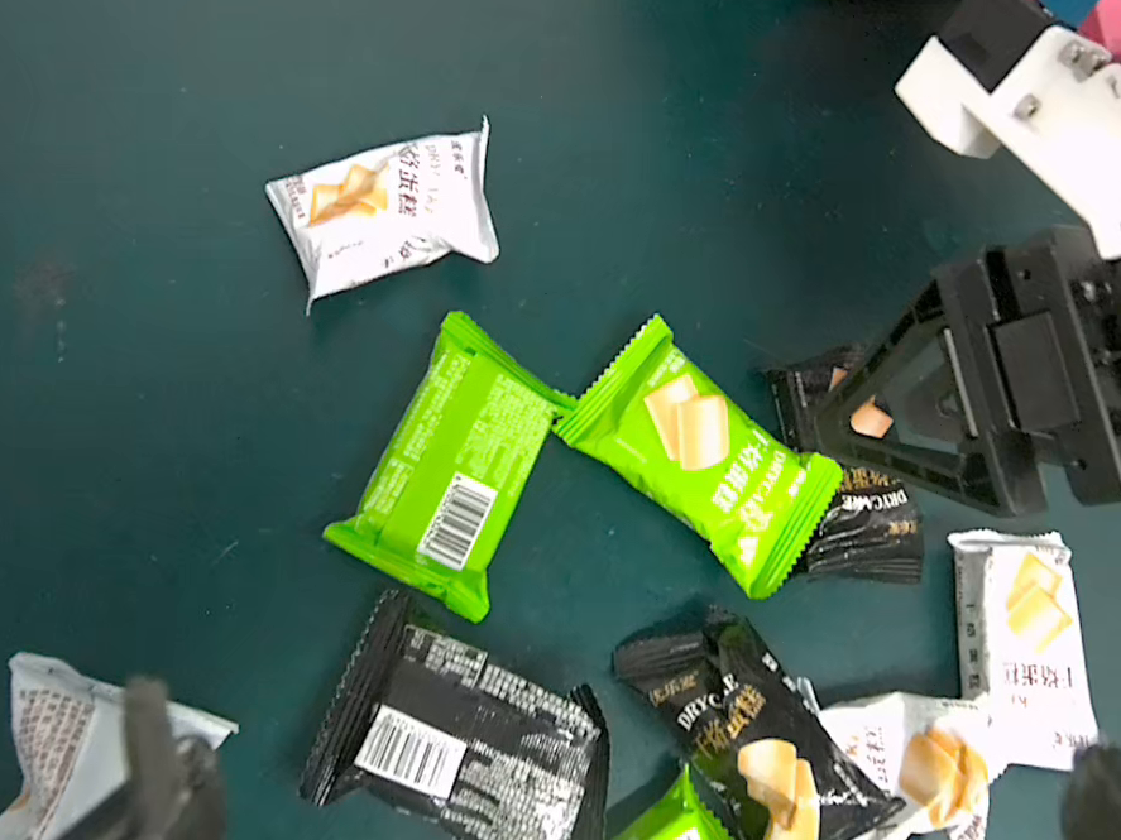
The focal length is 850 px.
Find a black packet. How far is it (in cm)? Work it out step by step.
Location: (480, 753)
Edges: (336, 687), (605, 799)
Apparent span = √((605 − 336)² + (799 − 687)²) = 291 px
Physical span ≈ 7.9 cm
Depth = focal length × physical span / apparent span = 850 × 7.9 / 291 = 23.1 cm
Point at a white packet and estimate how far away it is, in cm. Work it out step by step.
Location: (379, 211)
Edges: (292, 241), (483, 192)
Apparent span = √((483 − 292)² + (241 − 192)²) = 197 px
Physical span ≈ 6.4 cm
Depth = focal length × physical span / apparent span = 850 × 6.4 / 197 = 27.6 cm
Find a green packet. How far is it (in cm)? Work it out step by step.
Location: (657, 421)
Edges: (604, 371), (808, 541)
Apparent span = √((808 − 604)² + (541 − 371)²) = 266 px
Physical span ≈ 8.7 cm
Depth = focal length × physical span / apparent span = 850 × 8.7 / 266 = 27.8 cm
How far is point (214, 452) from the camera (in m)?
0.255
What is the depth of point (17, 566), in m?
0.228
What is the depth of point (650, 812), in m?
0.240
